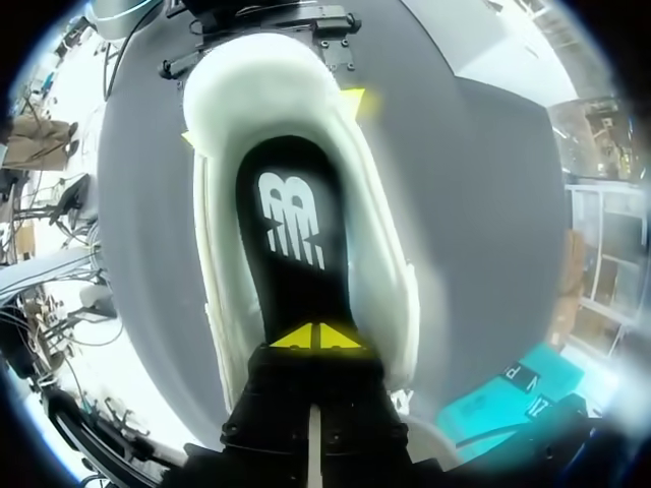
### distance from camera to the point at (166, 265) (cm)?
Its depth is about 15.4 centimeters.

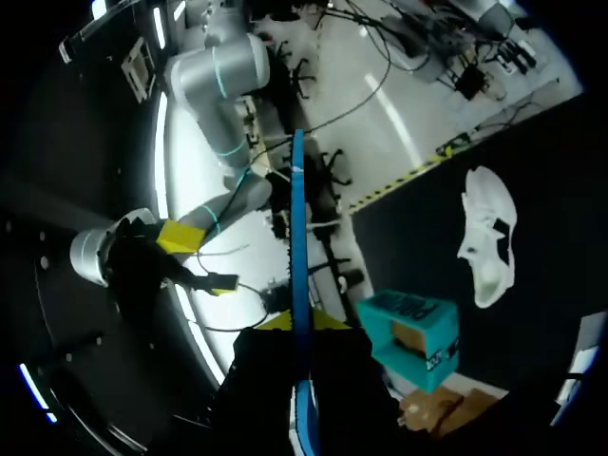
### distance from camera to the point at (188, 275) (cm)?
Its depth is about 24.2 centimeters.

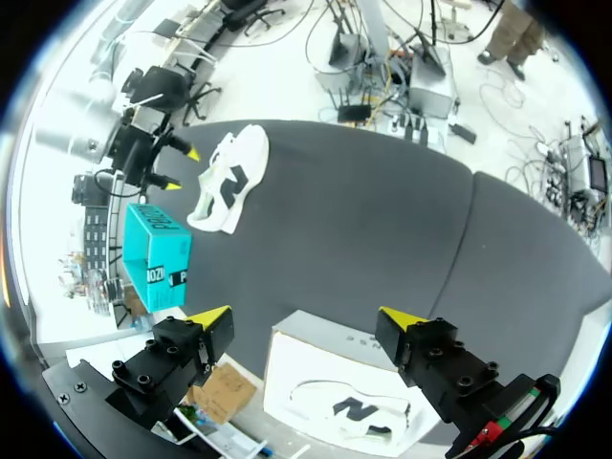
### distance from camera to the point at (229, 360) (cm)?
Its depth is about 159.2 centimeters.

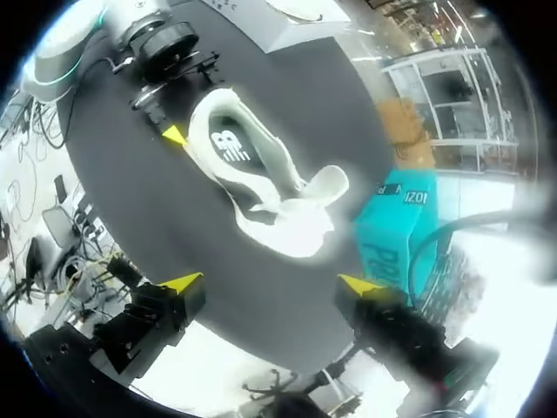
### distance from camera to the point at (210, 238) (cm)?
Its depth is about 27.8 centimeters.

